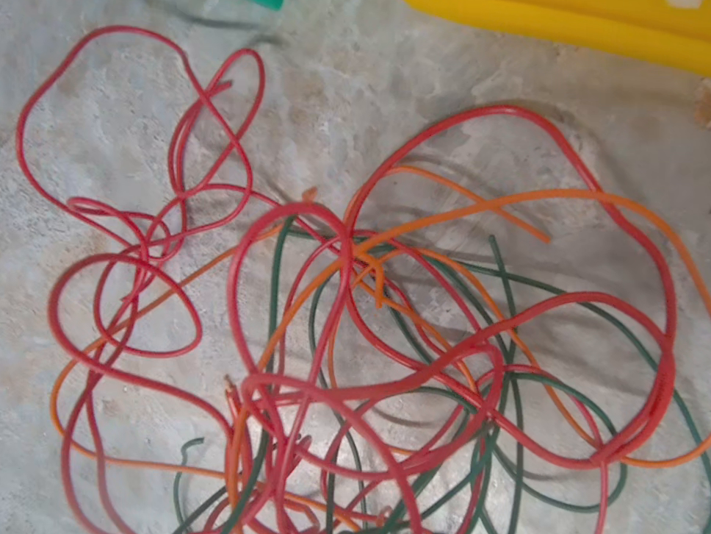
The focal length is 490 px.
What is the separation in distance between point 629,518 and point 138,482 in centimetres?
19.9

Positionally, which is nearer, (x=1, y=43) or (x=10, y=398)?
(x=1, y=43)

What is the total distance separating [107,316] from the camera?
22.0 centimetres

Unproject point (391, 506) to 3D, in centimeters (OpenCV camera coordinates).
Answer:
(1.4, 8.3, 18.1)

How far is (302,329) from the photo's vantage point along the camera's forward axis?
0.19 m

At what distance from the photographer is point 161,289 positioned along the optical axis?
8.18 inches

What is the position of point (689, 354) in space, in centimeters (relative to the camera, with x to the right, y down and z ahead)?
(10.3, 2.5, 14.0)

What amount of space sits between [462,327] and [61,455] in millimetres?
195

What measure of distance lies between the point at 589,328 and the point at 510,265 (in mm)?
31

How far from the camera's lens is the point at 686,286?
138 millimetres

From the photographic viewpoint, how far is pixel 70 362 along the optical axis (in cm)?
23.0

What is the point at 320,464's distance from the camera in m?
0.18

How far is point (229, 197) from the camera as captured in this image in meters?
0.19

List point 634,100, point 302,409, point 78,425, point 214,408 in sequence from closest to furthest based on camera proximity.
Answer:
point 634,100 < point 302,409 < point 214,408 < point 78,425

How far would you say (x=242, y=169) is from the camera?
0.19 metres

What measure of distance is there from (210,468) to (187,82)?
143 millimetres

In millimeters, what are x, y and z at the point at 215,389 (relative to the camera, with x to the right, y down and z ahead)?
(-55, 46, 205)

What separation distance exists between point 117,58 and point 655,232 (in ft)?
0.66

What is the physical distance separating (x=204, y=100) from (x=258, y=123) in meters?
0.02

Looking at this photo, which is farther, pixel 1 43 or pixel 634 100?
pixel 1 43

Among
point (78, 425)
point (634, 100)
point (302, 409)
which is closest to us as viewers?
point (634, 100)

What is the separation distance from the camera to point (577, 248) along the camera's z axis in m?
0.15

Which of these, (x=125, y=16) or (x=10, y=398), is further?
(x=10, y=398)
